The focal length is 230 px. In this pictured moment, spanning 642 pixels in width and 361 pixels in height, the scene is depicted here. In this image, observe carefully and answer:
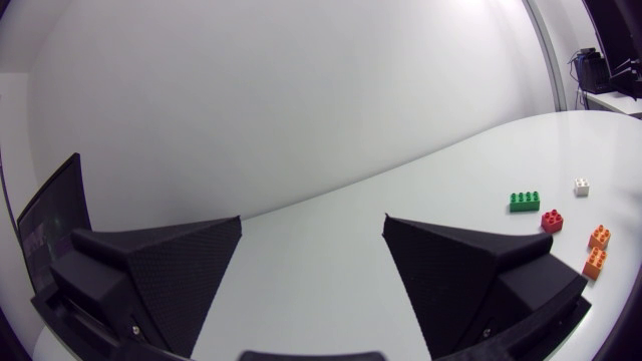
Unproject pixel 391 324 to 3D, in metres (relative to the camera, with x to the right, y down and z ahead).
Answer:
(0.098, 0.194, 0.211)

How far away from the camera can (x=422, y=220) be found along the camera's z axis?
40.5 centimetres

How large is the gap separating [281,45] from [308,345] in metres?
0.803

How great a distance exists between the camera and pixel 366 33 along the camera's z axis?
27.43 inches

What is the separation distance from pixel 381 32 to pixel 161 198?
3.574ft

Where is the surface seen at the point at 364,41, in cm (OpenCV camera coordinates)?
(19.0, -42.5, 70.3)

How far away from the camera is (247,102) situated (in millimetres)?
743

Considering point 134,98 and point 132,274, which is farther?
point 134,98

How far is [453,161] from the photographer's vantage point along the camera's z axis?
0.600 metres

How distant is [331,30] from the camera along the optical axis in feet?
2.282

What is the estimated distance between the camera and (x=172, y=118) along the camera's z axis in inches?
29.42

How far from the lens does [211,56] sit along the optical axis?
705 millimetres

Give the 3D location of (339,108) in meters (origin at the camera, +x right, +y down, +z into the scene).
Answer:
(0.098, -0.183, 0.750)

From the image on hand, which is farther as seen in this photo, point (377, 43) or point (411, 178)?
point (377, 43)

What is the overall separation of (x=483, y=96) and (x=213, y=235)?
1.056 meters

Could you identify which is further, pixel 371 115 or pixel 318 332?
pixel 371 115

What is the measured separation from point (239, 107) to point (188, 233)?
0.740 m

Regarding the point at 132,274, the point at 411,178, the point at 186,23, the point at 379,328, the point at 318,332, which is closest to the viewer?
the point at 132,274

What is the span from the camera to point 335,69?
2.376ft

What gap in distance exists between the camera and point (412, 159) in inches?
30.89

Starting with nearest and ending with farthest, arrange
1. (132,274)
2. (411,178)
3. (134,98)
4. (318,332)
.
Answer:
(132,274) < (318,332) < (411,178) < (134,98)

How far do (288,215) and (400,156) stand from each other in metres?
0.446

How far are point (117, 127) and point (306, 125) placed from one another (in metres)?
0.856
